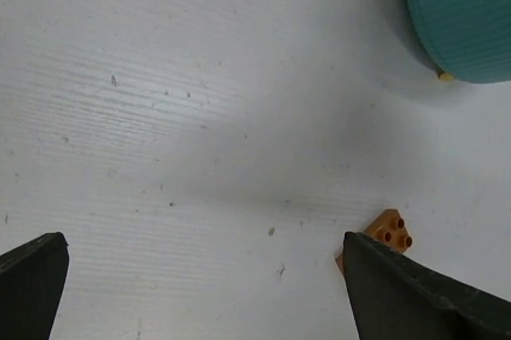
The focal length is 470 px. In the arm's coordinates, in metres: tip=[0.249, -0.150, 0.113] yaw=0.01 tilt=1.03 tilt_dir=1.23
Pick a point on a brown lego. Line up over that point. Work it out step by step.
Brown lego: at (386, 230)
Where the gripper would land: (107, 232)
Gap right in the picture ≈ 0.198 m
Gap up in the picture ≈ -0.002 m
Picture right, in the arm's axes = (cos(yaw), sin(yaw)) = (cos(0.01), sin(0.01)) = (1.000, 0.010)
Picture up, in the arm's axes = (-sin(yaw), cos(yaw)) = (-0.010, 1.000)
Move = gap right × picture right + gap up × picture up = 0.198 × (1.000, 0.010) + (-0.002) × (-0.010, 1.000) = (0.198, 0.000) m
New position = tip + move = (0.249, -0.150) + (0.198, 0.000) = (0.447, -0.150) m
Distance to move = √(0.198² + 0.000²) = 0.198 m
Already lined up (within 0.02 m)? 0.198 ≥ 0.02, so no
